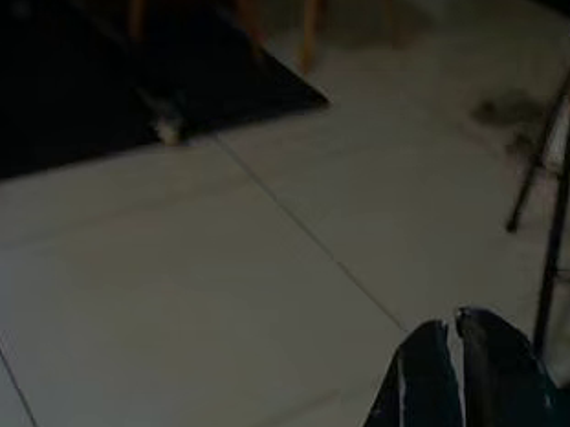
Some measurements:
Q: Compared with pixel [413, 416], is pixel [554, 229] farther from the camera?
A: Yes
B: No
A: A
Q: Please determine whether pixel [433, 396] is closer to the camera than pixel [255, 413].
A: No
B: Yes
A: B
Q: how far is pixel [433, 396] from pixel [554, 229] in real life
A: 16.7 in
B: 41.9 in
C: 26.4 in
A: B
Q: If you stretched a string from pixel [413, 416] straight to pixel [255, 413], how long would it be?
A: 39.6 in
B: 19.8 in
A: A
